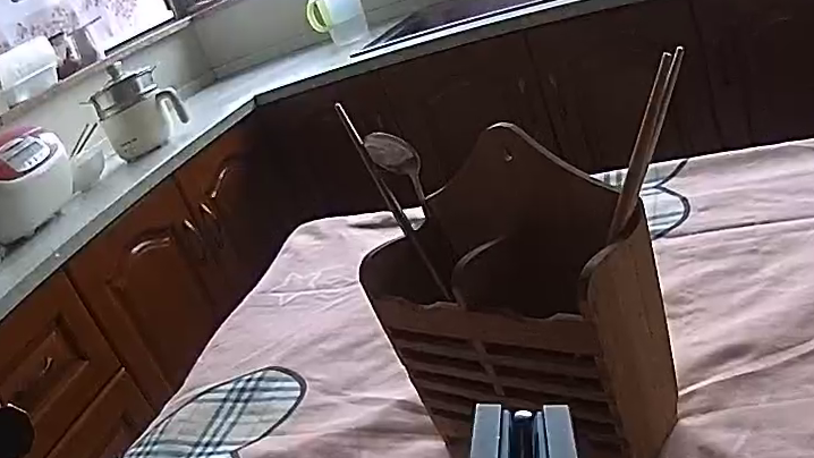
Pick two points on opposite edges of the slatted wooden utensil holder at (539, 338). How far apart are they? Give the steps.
Real size: about 19.1 cm
Edge pixels: (427, 214), (664, 440)
Apparent size = sqrt((664 - 427)^2 + (440 - 214)^2) = 327 px
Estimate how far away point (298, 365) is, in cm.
56.6
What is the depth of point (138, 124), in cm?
143.2
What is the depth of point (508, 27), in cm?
141.3
